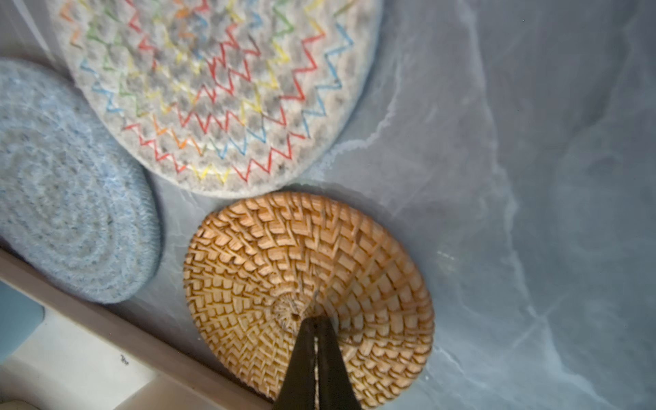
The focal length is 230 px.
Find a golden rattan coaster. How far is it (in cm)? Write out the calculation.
Pixel: (301, 255)
Edge pixels: (184, 283), (433, 311)
Size in pixels = √((433 - 184)² + (311 - 283)²) = 251 px
True size ≈ 10.4 cm
Depth = focal length · true size / size in pixels = 230 · 10.4 / 251 = 9.5 cm
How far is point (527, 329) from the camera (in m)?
0.083
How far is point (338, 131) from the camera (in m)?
0.070
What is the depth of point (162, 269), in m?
0.113
